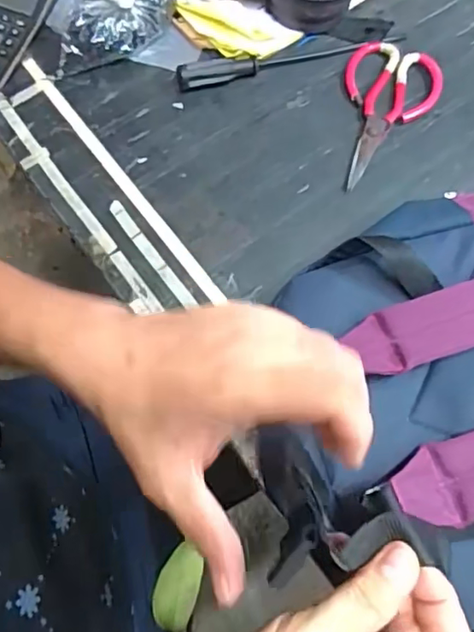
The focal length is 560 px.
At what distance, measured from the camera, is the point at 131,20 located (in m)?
0.589

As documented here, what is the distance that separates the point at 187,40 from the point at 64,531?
524 millimetres

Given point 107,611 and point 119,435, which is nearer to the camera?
point 119,435

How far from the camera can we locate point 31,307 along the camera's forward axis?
0.323 m

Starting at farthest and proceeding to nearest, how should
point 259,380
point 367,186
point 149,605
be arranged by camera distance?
1. point 367,186
2. point 149,605
3. point 259,380

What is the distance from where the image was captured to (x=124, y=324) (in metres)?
0.306

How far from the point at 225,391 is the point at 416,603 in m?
0.139

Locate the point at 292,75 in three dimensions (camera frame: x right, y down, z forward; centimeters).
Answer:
(6.1, -26.7, 61.6)

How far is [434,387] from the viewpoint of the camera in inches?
17.94

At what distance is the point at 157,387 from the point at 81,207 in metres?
0.335

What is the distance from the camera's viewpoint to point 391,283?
0.496m

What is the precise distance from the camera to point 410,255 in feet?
1.556

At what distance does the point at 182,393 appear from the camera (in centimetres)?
26.6

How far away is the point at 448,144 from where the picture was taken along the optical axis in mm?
599

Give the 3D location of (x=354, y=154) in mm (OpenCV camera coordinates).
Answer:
(121, -169, 582)

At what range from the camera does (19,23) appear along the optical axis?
0.598m

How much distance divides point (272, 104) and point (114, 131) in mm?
173

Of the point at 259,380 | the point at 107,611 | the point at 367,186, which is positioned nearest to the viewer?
the point at 259,380

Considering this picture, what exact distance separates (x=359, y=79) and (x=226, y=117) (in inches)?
5.94

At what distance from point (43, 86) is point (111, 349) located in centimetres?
43.0

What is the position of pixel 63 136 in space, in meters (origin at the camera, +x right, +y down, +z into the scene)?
(-0.183, -0.190, 0.577)

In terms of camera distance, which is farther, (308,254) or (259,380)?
(308,254)
